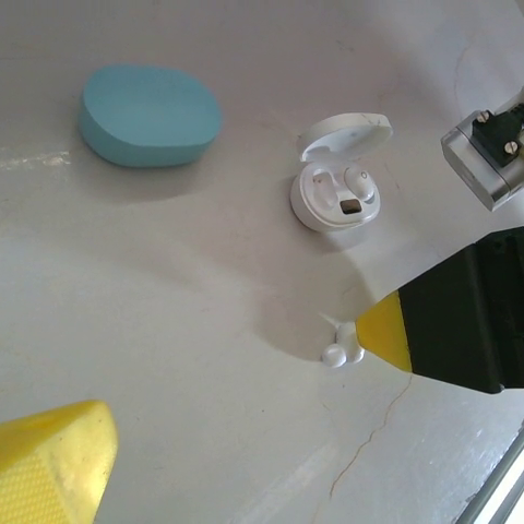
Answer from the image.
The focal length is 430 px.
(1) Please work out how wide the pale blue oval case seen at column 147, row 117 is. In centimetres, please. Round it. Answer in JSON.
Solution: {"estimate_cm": 6}
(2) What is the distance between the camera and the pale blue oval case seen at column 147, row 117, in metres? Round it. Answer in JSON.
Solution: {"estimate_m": 0.18}
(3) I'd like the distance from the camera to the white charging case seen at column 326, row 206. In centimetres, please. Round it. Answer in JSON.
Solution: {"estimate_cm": 23}
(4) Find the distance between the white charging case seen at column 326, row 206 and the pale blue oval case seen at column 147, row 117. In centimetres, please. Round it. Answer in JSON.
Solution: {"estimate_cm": 10}
